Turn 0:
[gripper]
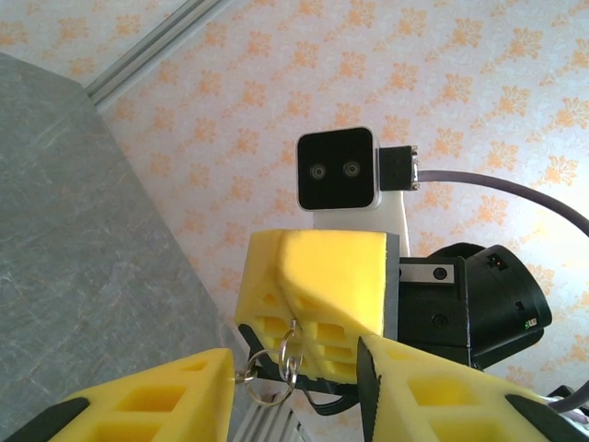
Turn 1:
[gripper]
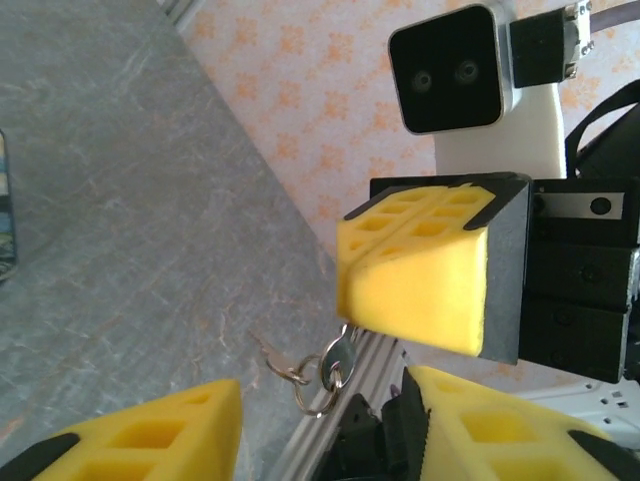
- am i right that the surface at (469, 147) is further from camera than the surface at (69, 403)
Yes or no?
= No
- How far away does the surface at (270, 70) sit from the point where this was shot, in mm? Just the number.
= 733
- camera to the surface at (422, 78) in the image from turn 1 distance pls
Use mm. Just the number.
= 153
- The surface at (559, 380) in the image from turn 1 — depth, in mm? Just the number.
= 673
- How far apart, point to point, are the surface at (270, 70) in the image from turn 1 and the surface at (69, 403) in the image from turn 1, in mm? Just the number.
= 628
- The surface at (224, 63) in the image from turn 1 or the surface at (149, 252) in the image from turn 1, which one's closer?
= surface at (149, 252) in the image from turn 1
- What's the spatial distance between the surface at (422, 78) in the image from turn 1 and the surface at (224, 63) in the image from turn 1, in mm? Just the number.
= 710
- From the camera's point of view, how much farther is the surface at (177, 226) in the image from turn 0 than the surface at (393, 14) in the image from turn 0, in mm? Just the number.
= 117
